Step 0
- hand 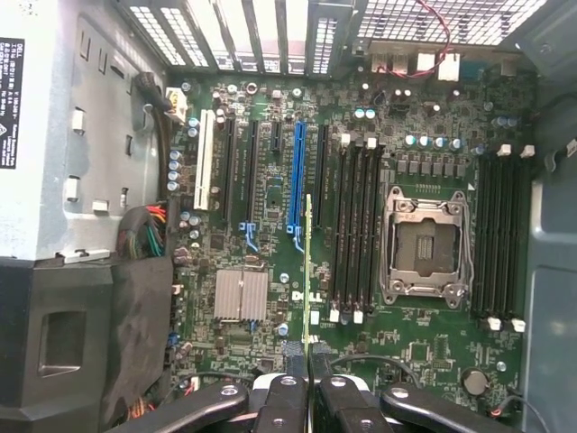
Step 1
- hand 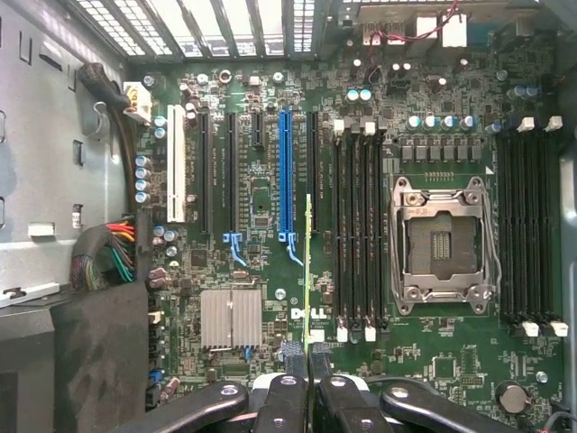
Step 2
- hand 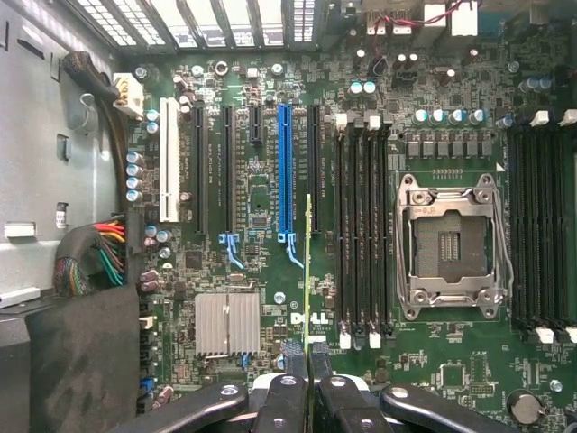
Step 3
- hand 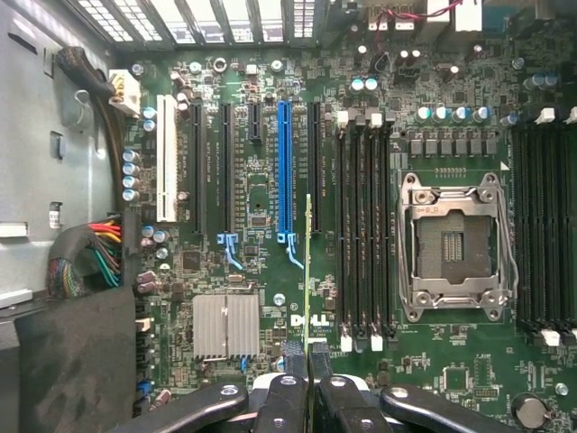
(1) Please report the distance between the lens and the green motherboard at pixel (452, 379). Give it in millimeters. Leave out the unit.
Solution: 246
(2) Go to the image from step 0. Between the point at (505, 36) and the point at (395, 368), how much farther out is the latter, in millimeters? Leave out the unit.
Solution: 44
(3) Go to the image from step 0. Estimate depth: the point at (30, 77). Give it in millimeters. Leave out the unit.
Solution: 174
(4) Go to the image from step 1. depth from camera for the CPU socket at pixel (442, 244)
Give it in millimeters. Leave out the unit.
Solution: 265
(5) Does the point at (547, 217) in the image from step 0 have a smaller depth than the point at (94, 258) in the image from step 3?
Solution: No.
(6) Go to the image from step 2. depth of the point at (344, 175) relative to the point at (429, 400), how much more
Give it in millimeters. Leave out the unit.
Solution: 170
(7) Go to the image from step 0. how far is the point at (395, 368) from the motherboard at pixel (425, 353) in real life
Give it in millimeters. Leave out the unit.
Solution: 30
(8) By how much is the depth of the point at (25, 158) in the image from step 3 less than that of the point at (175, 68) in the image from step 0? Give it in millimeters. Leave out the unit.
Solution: 141
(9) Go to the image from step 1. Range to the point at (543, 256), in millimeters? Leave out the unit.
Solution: 262
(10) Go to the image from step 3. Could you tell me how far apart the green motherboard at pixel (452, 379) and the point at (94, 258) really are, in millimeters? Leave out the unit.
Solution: 256
